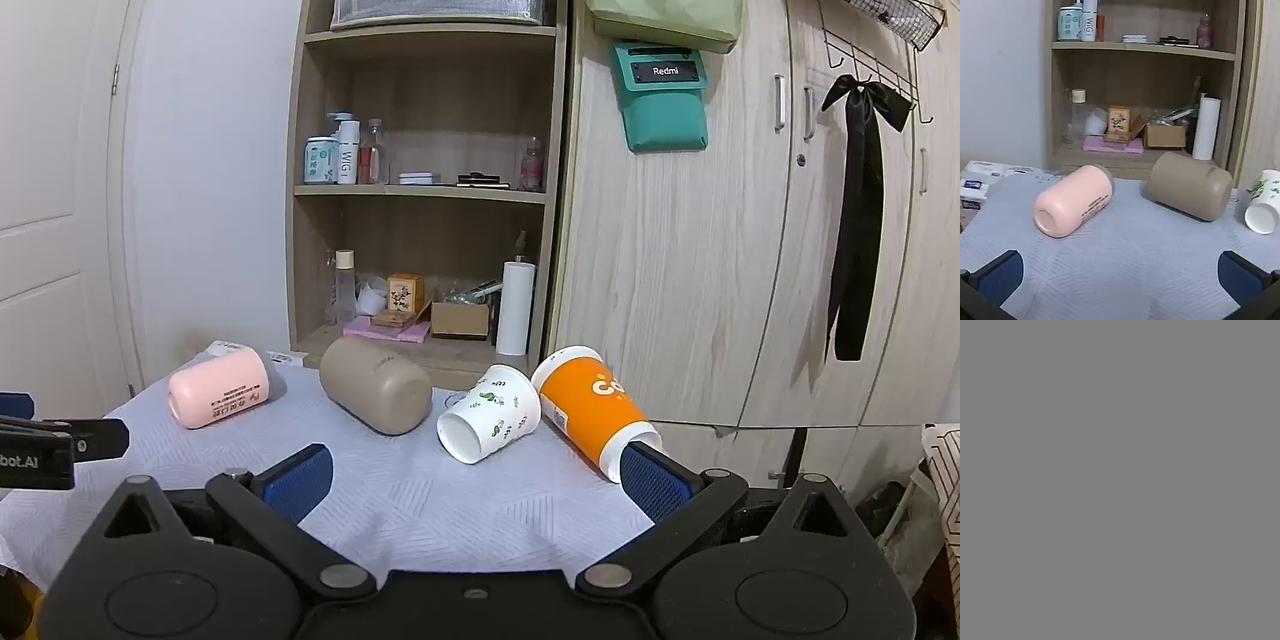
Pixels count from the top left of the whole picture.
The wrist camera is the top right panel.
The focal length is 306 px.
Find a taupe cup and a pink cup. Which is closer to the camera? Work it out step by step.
Taupe cup: pixel (1189, 184), depth ≈ 40.1 cm
Pink cup: pixel (1072, 201), depth ≈ 35.2 cm
Depths: 35.2 < 40.1
Closer: pink cup
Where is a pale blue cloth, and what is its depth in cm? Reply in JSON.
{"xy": [1134, 257], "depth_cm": 34.1}
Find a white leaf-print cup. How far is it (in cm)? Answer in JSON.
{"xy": [1269, 199], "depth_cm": 37.5}
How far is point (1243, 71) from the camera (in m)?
0.69
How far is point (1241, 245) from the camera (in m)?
0.37
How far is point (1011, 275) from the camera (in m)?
0.12
